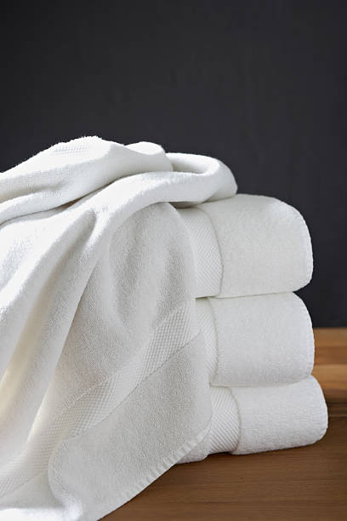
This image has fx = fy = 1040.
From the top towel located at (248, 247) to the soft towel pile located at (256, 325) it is 0.086 m.
